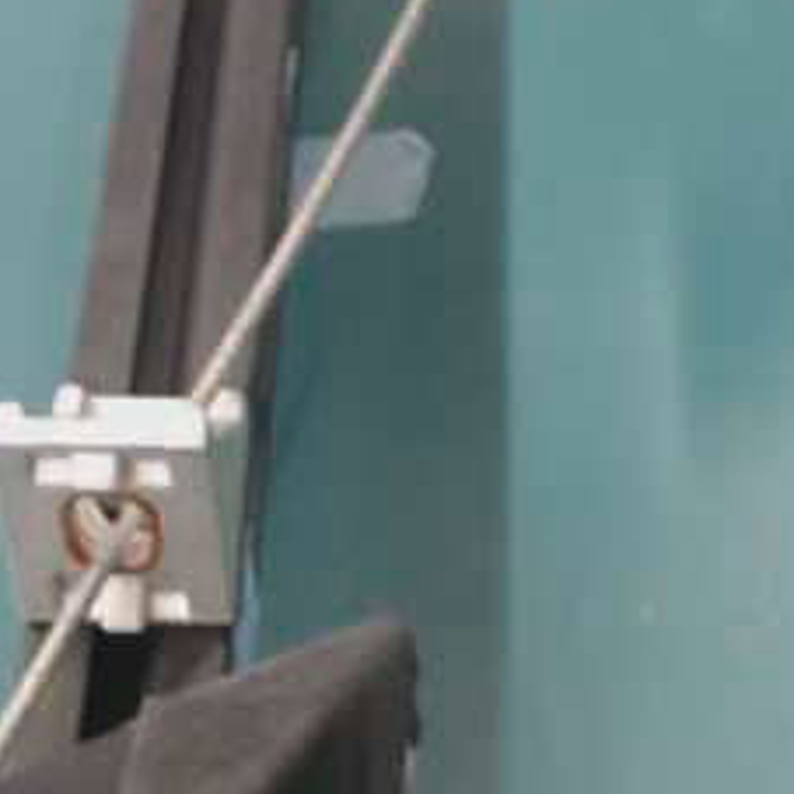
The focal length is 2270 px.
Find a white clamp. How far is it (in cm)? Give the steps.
Position in the image: (96, 456)
Edge pixels: (1, 504), (239, 515)
Apparent size = sqrt((239 - 1)^2 + (515 - 504)^2) = 238 px
Real size: about 2.1 cm
Distance from the camera = focal length * real size / apparent size = 2270 * 2.1 / 238 = 20.0 cm
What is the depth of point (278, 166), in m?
0.26
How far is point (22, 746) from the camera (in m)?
0.21
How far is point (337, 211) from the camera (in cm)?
30.9
